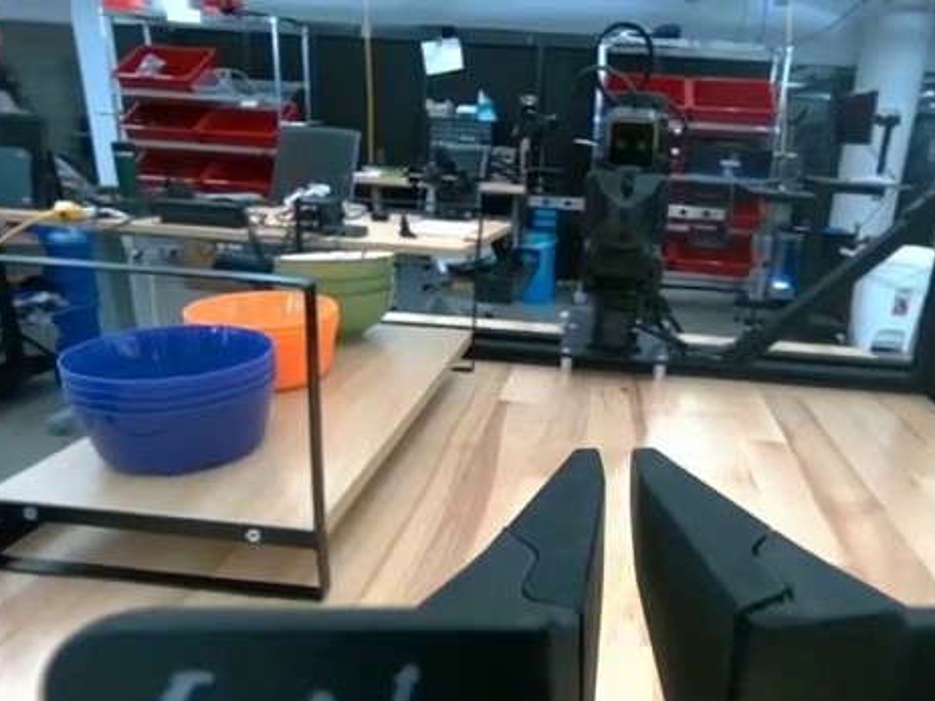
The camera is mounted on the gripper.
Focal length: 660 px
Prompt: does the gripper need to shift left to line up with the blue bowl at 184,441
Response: Yes

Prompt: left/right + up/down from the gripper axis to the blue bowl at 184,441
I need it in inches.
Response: It's 9.3 in to the left and 4.6 in down in the gripper's frame.

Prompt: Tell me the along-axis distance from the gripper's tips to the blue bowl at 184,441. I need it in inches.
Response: Estimated 10.0 in.

